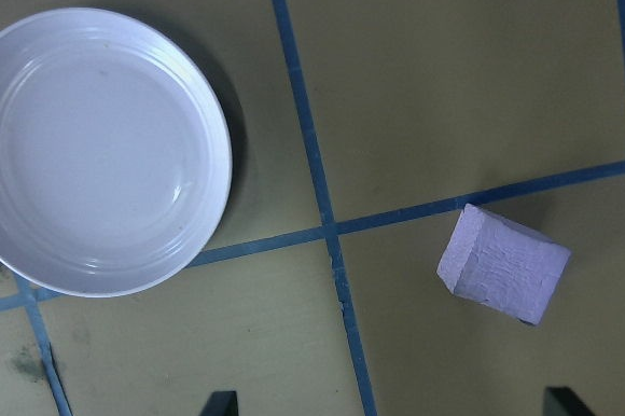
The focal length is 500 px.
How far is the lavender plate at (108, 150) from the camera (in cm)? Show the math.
True size ≈ 19.3 cm
Edge pixels: (116, 13), (116, 295)
Size in pixels = 295 - 13 = 282 px
Depth = focal length · true size / size in pixels = 500 · 19.3 / 282 = 34.2 cm
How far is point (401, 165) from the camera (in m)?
0.37
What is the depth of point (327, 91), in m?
0.36
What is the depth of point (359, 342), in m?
0.39
